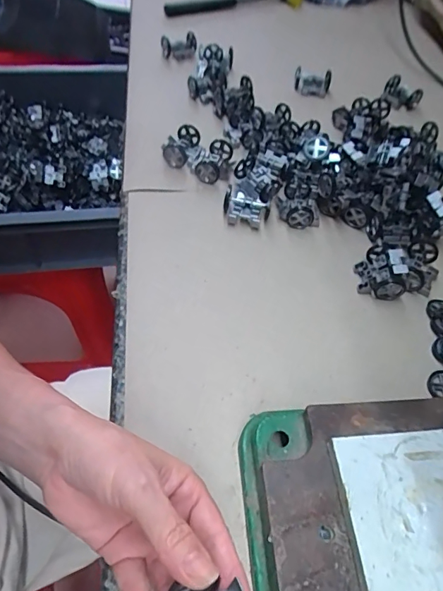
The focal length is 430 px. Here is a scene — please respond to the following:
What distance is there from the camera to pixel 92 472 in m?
0.23

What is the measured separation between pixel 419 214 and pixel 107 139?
1.856 feet

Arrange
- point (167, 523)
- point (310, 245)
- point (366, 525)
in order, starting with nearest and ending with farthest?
point (167, 523) → point (366, 525) → point (310, 245)

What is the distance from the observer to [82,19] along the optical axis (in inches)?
43.96

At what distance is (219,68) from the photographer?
22.81 inches

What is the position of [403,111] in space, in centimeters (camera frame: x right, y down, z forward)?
(25.5, -25.9, 60.5)

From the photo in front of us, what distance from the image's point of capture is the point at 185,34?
0.64 m

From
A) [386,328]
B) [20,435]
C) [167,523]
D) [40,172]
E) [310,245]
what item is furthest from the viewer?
[40,172]

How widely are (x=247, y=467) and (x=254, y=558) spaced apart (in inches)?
2.06

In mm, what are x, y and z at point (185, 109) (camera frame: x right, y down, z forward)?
(-47, -247, 573)

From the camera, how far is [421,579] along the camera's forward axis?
0.745 feet

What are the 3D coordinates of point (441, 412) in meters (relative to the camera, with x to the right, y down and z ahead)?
(0.150, 0.080, 0.295)

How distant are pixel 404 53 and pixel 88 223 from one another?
1.830ft

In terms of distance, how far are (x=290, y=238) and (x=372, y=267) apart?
0.09m

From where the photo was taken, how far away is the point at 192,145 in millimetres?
504

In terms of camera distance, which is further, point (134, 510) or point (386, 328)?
point (386, 328)

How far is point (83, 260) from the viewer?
0.69 meters

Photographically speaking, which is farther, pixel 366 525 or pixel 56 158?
pixel 56 158

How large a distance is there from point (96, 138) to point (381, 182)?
52.8cm

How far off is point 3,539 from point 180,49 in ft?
2.10

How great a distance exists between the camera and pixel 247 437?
30.4cm

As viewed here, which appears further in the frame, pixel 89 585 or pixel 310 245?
pixel 89 585

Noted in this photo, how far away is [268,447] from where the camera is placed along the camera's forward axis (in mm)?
287
